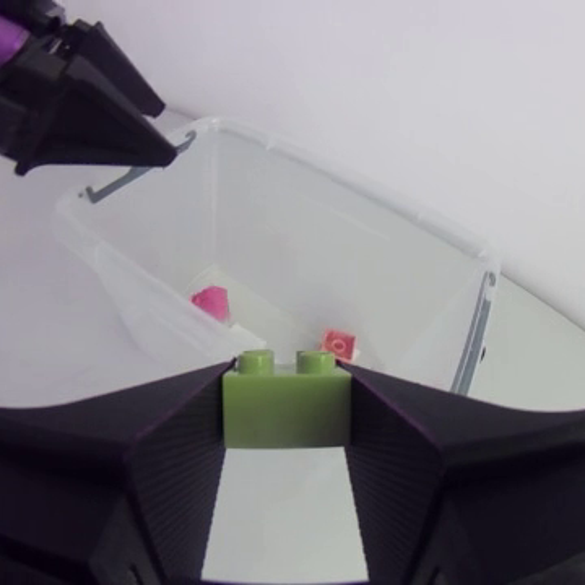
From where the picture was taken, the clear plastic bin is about 0.378 m away.
